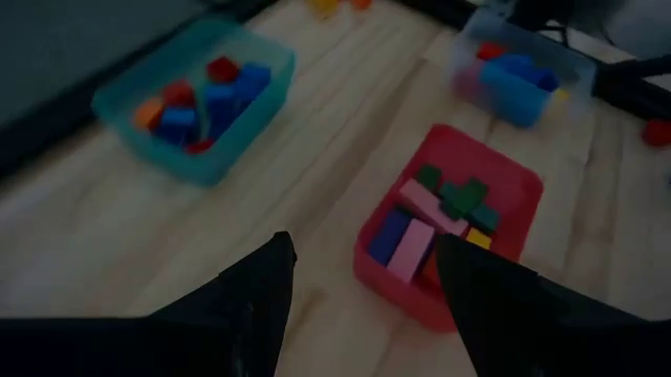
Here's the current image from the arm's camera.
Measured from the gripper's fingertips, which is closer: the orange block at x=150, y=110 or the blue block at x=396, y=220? the blue block
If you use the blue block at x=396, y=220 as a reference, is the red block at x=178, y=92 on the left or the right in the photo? left
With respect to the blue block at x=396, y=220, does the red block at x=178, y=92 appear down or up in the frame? up
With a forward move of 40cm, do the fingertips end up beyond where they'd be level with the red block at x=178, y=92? yep
